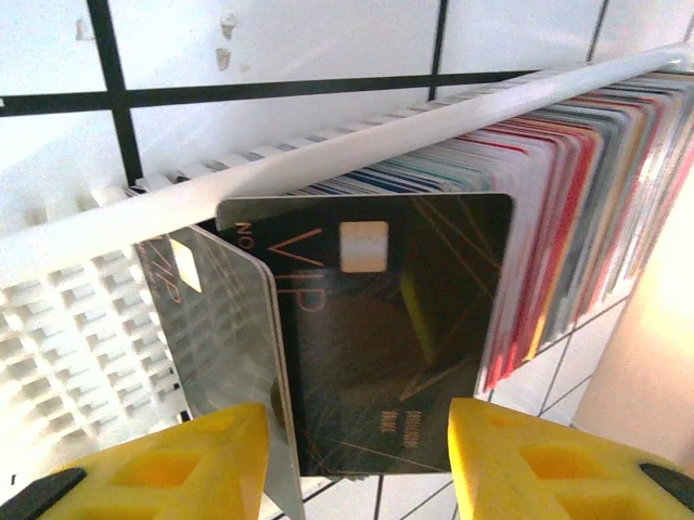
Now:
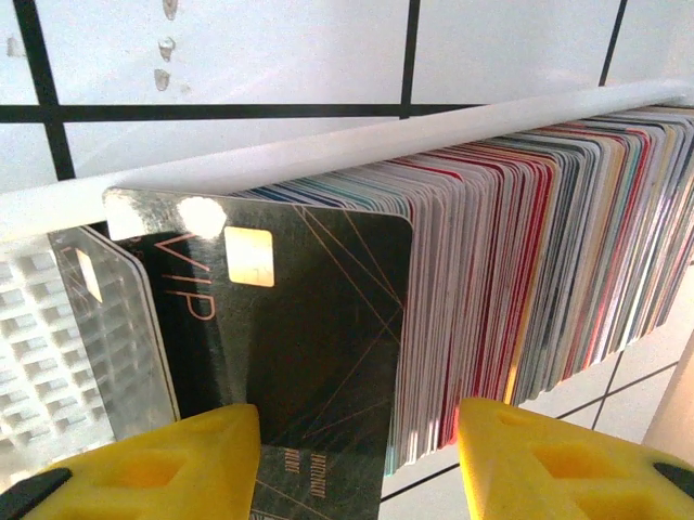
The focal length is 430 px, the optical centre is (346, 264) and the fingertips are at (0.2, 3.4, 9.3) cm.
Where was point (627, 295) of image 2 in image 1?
[625, 243]
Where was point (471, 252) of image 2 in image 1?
[529, 220]
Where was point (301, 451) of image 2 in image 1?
[398, 412]
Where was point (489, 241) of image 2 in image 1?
[542, 207]
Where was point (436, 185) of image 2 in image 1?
[509, 161]
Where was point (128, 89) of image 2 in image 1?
[191, 70]
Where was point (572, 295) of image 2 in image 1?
[590, 249]
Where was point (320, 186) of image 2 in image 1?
[407, 166]
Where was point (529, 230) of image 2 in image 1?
[571, 195]
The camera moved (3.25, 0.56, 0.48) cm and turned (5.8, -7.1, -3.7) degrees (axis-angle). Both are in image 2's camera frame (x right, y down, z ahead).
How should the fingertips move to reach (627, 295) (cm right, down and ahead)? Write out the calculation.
Match in image 1: (625, 243)
Lens distortion: small
Corrected for the turn = (625, 243) rotated by (-5.8, 7.1, 3.7) degrees = (708, 308)
Disparity in x = 708 - 627 = 81 px
Pixels from centre = 708 - 346 = 362 px
Depth = (focal length × move right - pixels from centre × move ahead) / disparity = (430 × 3.25 - 362 × 0.48) / 81 = (1397.5 - 173.76) / 81 = 1223.74 / 81 = 15.1 cm
Right of the camera ≈ 10.0 cm
Down from the camera ≈ 1.1 cm
From the fingertips = (right, down, depth) - fingertips = (10.0, 1.1, 15.1) - (0.2, 3.4, 9.3) = (9.8, -2.3, 5.8) cm
Would closing now pinch that exact spot? no
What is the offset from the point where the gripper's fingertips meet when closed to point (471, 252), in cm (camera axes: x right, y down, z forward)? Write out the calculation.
Match in image 1: (529, 220)
Lens distortion: small
Corrected for the turn = (529, 220) rotated by (-5.8, 7.1, 3.7) degrees = (596, 277)
Disparity in x = 596 - 471 = 125 px
Pixels from centre = 596 - 346 = 250 px
Depth = (focal length × move right - pixels from centre × move ahead) / disparity = (430 × 3.25 - 250 × 0.48) / 125 = (1397.5 - 120) / 125 = 1277.5 / 125 = 10.2 cm
Right of the camera = (x - centre x) × depth / focal length = (471 - 346) × 10.2 / 430 = 3.0 cm
Down from the camera = (y - centre y) × depth / focal length = (252 - 264) × 10.2 / 430 = -0.3 cm
From the fingertips = (right, down, depth) - fingertips = (3.0, -0.3, 10.2) - (0.2, 3.4, 9.3) = (2.8, -3.7, 0.9) cm
Would closing now pinch that exact spot? no
